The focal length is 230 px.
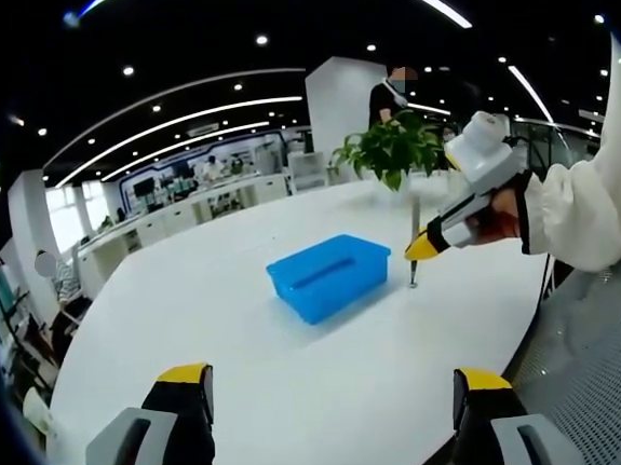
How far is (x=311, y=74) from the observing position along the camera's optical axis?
10.558 feet

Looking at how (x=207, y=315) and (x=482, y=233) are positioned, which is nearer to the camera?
(x=482, y=233)

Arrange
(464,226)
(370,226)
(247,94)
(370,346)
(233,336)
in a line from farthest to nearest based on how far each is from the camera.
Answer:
(247,94), (370,226), (233,336), (370,346), (464,226)

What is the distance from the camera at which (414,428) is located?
0.126 m

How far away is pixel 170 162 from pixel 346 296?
616.7 cm

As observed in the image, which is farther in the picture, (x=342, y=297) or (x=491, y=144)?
(x=342, y=297)

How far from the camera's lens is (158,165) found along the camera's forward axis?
4.765 meters

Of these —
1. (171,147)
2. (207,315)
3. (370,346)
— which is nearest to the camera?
(370,346)

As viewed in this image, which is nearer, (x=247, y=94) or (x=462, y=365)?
(x=462, y=365)

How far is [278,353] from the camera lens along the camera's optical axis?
24.9cm

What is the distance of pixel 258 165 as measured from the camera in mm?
3404

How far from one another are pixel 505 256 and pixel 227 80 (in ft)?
14.437

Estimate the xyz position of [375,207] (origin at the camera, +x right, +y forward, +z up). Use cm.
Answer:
(22.2, 76.4, 8.8)

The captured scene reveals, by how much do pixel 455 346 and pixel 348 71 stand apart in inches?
140.85

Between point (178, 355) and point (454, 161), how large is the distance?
1.417ft

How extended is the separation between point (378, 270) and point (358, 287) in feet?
0.149

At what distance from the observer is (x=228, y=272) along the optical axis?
1.592ft

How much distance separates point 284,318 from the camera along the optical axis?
0.310 m

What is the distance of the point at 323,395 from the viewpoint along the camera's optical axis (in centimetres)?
18.4

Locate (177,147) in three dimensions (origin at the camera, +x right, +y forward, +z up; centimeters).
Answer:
(-342.2, 484.8, 225.2)

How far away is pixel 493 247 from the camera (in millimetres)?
377

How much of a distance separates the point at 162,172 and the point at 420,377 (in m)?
6.139

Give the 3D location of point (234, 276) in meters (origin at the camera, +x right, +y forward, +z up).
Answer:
(-0.163, 0.463, -0.090)
